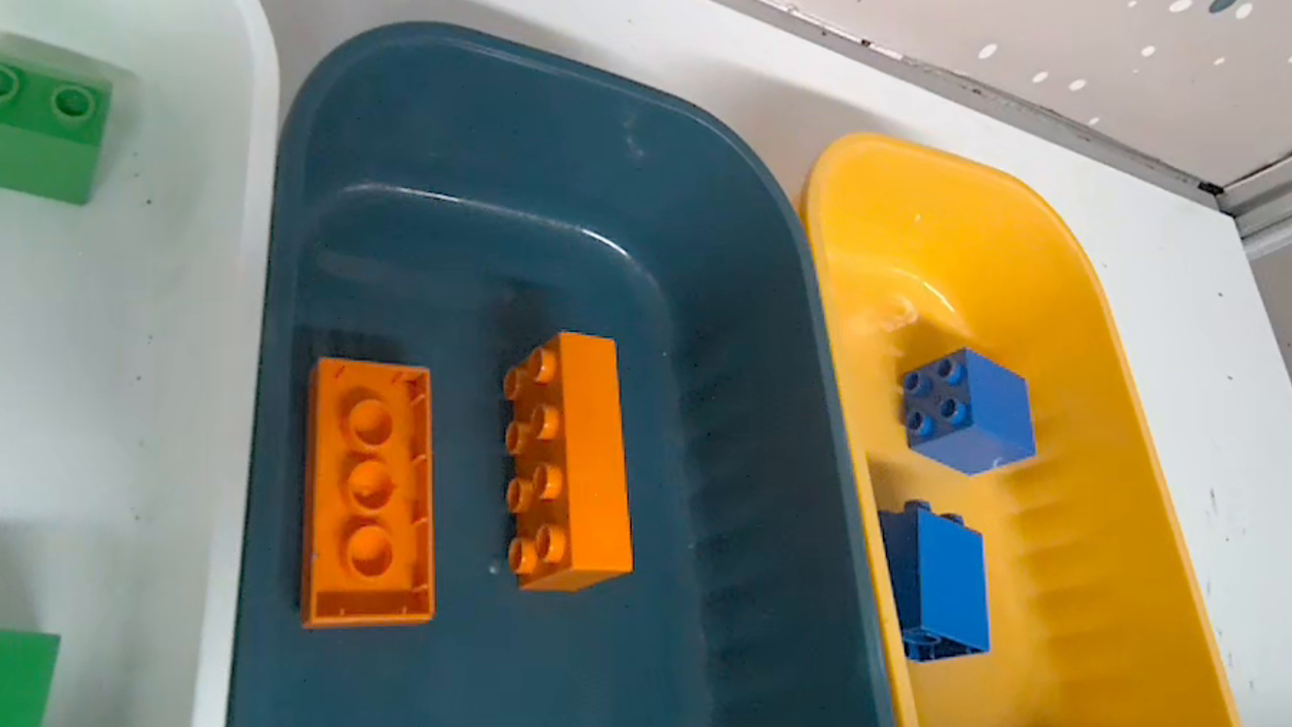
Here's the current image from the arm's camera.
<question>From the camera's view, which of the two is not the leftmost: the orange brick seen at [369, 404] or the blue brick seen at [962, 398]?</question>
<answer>The blue brick</answer>
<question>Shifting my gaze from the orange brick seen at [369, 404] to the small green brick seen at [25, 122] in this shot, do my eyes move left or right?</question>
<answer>Left</answer>
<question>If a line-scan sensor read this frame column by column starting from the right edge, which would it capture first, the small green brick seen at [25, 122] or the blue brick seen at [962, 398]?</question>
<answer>The blue brick</answer>
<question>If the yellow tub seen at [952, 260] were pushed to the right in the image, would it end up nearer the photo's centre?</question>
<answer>No</answer>
